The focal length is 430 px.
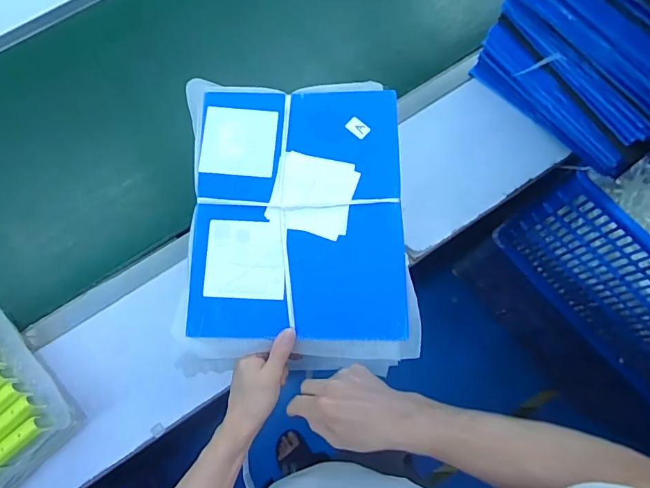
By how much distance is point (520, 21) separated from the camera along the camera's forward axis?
0.794 m

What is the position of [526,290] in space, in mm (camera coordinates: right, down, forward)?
(600, 138, 1340)

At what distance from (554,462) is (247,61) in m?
0.953

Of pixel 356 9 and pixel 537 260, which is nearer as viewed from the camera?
pixel 356 9

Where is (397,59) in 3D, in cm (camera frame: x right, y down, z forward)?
(15.8, -40.7, 96.7)

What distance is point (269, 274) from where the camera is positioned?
540 millimetres

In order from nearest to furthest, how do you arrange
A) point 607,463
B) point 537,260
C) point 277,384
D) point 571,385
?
1. point 607,463
2. point 277,384
3. point 537,260
4. point 571,385

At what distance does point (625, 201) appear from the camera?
3.682 ft

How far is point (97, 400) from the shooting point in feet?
2.426

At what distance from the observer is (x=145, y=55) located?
0.961 meters

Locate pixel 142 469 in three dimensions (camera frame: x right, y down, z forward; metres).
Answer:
(-0.461, 0.569, 1.055)

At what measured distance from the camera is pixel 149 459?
1.065 meters

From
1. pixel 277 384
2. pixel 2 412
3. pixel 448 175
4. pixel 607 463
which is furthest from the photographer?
pixel 448 175

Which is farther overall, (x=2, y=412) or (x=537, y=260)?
(x=537, y=260)

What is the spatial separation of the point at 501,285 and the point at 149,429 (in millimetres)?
1144

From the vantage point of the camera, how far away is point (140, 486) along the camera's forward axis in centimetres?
104.8

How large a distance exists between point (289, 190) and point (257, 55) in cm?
59.8

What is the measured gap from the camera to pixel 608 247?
0.942m

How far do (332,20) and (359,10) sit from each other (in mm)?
68

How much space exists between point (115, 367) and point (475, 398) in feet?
4.432

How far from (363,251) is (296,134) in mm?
188

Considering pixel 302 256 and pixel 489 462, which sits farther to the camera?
pixel 302 256

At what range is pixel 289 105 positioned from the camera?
1.971ft
